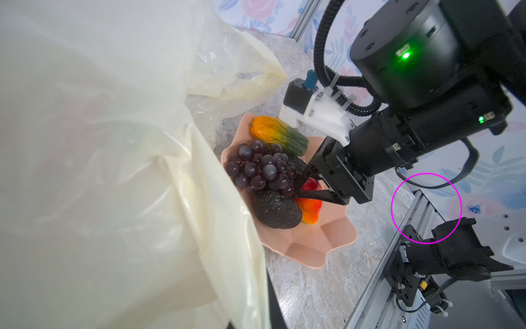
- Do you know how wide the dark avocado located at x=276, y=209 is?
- 0.046 m
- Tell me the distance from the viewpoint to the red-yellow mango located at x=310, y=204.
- 0.292 m
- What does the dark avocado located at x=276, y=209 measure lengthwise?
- 0.078 m
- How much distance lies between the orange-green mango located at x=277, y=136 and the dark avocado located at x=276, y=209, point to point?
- 0.118 m
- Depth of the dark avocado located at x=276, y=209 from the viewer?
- 0.252 m
